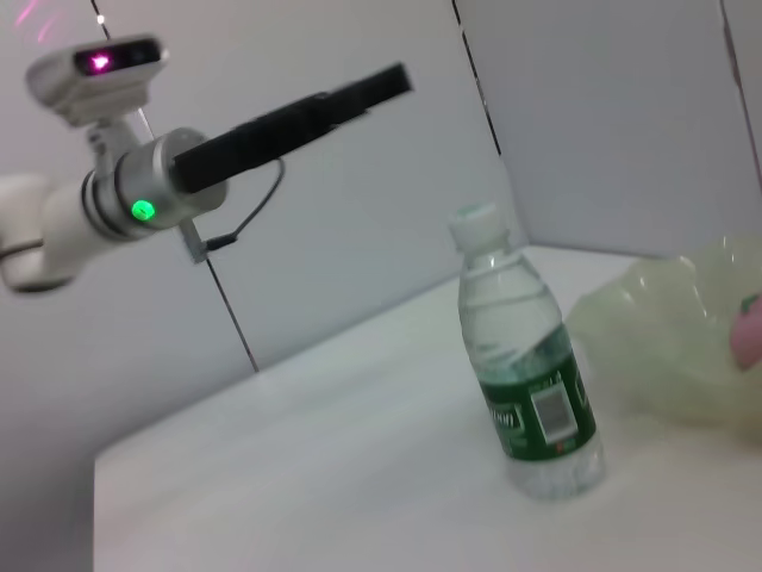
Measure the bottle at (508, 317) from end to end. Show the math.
True size ≈ 18.1 cm
Endpoints: (472, 207), (568, 496)
Apparent size = √((568 − 472)² + (496 − 207)²) = 305 px
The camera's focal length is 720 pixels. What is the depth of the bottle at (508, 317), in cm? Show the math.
Depth = focal length × true size / apparent size = 720 × 18.1 / 305 = 42.7 cm
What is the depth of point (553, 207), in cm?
89.6
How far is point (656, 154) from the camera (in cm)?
69.7
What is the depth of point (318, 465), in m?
0.595
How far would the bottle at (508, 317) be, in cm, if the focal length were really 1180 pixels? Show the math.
Depth = focal length × true size / apparent size = 1180 × 18.1 / 305 = 70.0 cm
